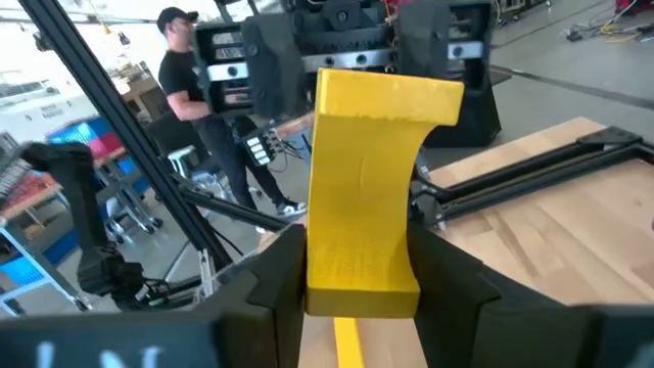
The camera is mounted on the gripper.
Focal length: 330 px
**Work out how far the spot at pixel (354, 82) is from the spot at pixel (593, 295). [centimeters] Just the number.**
42.8

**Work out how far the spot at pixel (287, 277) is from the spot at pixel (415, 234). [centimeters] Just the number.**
4.1

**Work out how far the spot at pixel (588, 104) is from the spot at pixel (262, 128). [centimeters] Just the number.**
228.2

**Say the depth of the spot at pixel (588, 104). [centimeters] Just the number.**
233.1

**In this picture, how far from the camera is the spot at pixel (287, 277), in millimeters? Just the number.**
70

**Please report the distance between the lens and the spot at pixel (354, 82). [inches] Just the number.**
3.0

